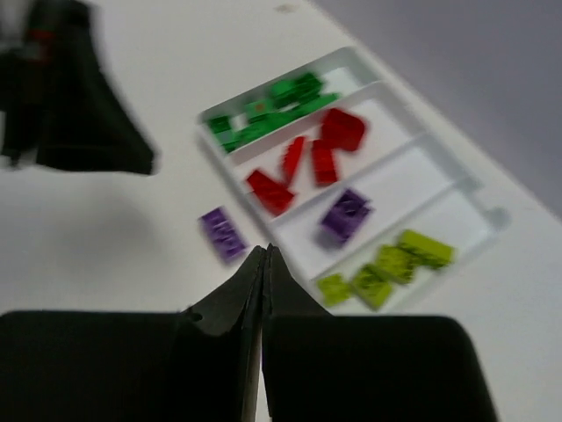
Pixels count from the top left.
**Question:** Looking from the bottom of the picture upward, is the red lego at (344, 129) seen earlier than the purple lego at (221, 232)?
**Answer:** no

**Question:** Suppose the purple lego at (221, 232) leans over sideways onto the red lego at (344, 129). Which side of the purple lego at (221, 232) should be propped, right or left, camera's view?
**Answer:** right

**Question:** To shrink the gap between the red lego at (344, 129) and the purple lego at (221, 232), which way in the picture should the red lego at (344, 129) be slid, left or right?
**Answer:** left

**Question:** Using screen coordinates where y increases downward, is the dy needed to move a cursor from the red lego at (344, 129) to the purple lego at (221, 232) positive or negative?
**Answer:** positive

